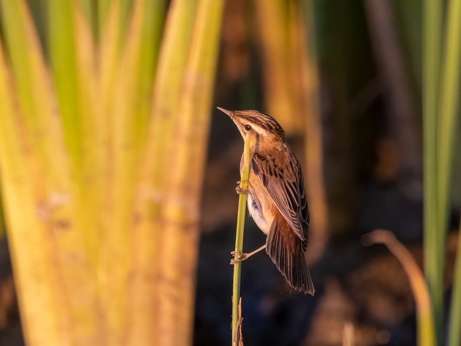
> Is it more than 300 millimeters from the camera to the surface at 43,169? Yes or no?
Yes
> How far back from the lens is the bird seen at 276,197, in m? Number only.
0.472
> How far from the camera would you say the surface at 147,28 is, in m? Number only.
0.549
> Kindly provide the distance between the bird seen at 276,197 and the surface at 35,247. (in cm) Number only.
18.4
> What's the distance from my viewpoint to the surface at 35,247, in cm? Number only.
56.6
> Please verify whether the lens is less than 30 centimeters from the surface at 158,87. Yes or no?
No
